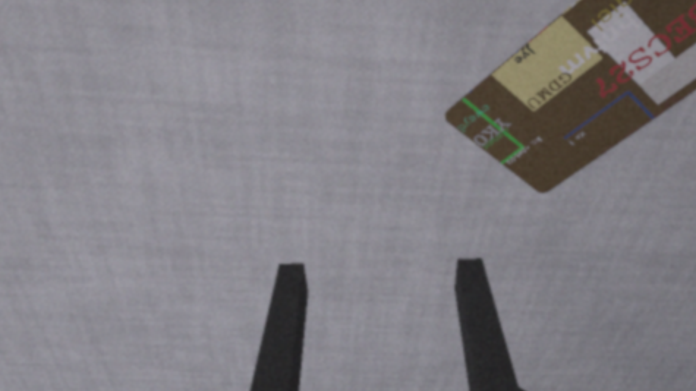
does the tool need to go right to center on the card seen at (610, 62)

Yes

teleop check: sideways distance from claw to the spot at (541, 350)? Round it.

Around 8 cm to the right.

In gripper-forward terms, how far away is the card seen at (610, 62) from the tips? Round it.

Approximately 7 cm.

